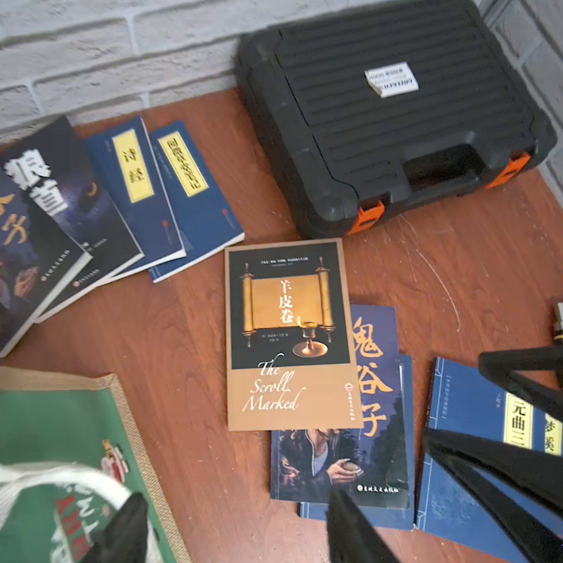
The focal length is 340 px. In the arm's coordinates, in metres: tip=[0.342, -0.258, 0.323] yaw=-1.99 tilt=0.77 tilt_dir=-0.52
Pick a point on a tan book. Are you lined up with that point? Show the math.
Tan book: at (290, 337)
Where the gripper would land if it went straight down: (216, 435)
Offset right in the image ~ 0.084 m
Offset up in the image ~ 0.102 m
Image right, in the arm's axes = (cos(yaw), sin(yaw)) = (cos(-1.99), sin(-1.99)) = (-0.407, -0.913)
Image up, in the arm's axes = (-sin(yaw), cos(yaw)) = (0.913, -0.407)
Move = offset right * image right + offset up * image up = 0.084 * (-0.407, -0.913) + 0.102 * (0.913, -0.407) = (0.059, -0.118) m
New position = tip + move = (0.342, -0.258) + (0.059, -0.118) = (0.401, -0.376) m
Length of the move = sqrt(0.059**2 + (-0.118)**2) = 0.132 m
Lined up (within 0.02 m)? 0.132 >= 0.02, so no
